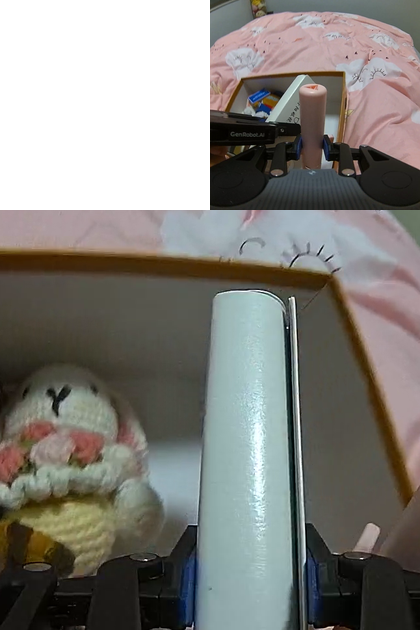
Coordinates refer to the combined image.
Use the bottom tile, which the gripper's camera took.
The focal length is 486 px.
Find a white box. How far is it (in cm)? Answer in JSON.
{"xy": [248, 455], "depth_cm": 12.8}
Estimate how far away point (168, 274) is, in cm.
18.9
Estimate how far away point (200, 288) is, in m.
0.20
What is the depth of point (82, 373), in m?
0.22
